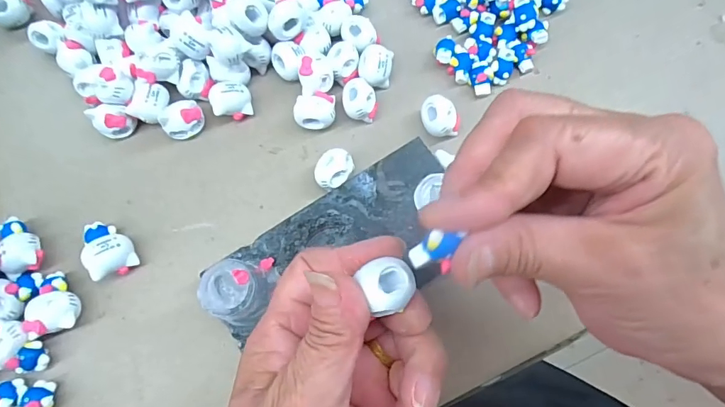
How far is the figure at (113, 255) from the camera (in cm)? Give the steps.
Opposite edges: (80, 257), (139, 258)
Real size ~ 3.4 cm
Size in pixels = sqrt((139 - 80)**2 + (258 - 257)**2) = 59 px
Focal length ~ 440 px
Depth = focal length * real size / size in pixels = 440 * 3.4 / 59 = 25.4 cm
